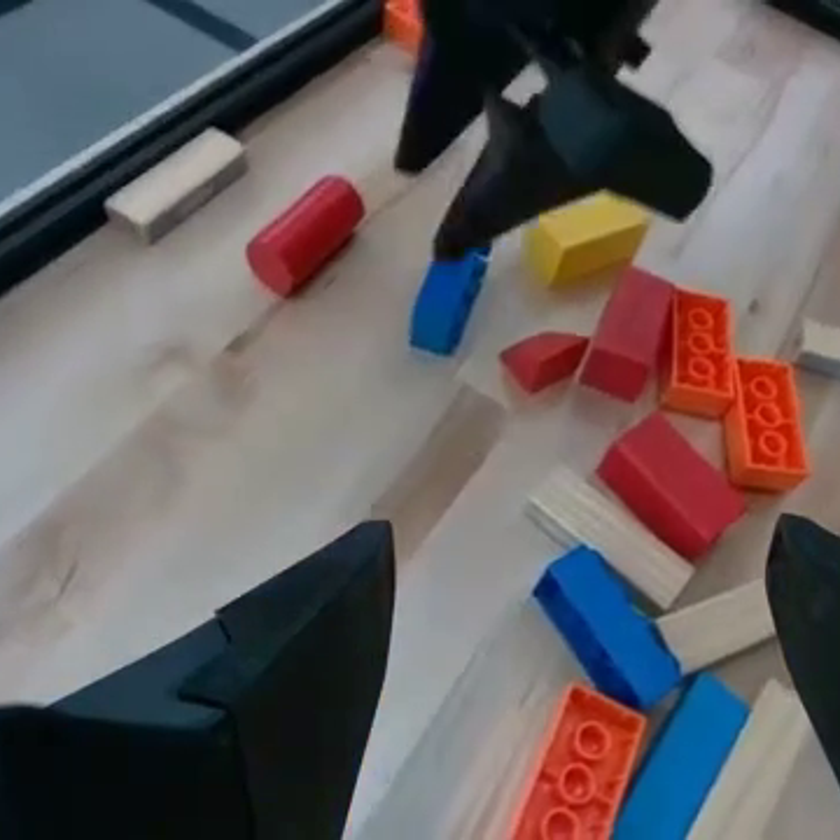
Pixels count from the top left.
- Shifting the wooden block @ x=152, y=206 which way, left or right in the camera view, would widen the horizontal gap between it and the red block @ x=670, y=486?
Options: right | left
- left
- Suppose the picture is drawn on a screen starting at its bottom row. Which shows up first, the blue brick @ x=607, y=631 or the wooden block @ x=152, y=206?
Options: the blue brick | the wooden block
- the blue brick
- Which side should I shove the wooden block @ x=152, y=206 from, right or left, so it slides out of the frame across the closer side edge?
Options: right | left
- right
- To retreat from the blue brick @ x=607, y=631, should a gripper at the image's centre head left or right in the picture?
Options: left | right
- left
